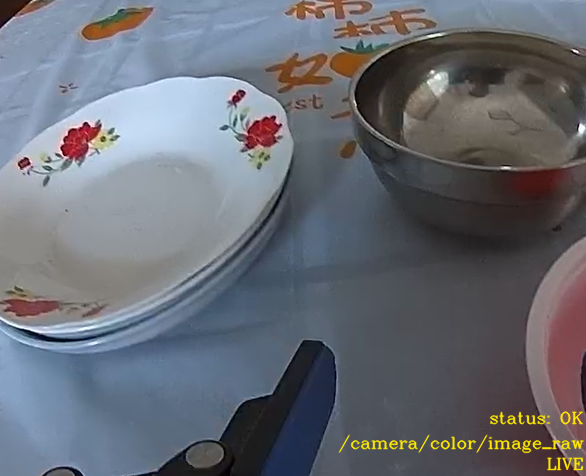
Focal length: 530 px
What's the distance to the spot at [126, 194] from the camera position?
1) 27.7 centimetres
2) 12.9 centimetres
1
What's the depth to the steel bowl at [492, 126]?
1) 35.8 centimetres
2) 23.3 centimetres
2
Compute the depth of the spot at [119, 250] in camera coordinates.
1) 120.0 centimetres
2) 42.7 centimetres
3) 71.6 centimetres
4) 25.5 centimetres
4
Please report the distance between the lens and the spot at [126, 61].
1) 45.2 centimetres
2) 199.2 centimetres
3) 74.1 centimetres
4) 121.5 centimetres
1
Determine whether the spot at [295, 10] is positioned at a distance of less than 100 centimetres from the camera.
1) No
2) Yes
2
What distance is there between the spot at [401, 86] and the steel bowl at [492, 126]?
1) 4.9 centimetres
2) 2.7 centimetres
1
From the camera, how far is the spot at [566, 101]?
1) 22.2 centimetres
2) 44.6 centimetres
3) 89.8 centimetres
1
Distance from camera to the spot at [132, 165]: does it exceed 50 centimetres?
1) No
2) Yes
1
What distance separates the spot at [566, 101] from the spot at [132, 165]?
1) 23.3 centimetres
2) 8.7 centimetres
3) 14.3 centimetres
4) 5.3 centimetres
1
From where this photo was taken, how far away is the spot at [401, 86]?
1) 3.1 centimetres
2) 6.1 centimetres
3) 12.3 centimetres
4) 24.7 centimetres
4
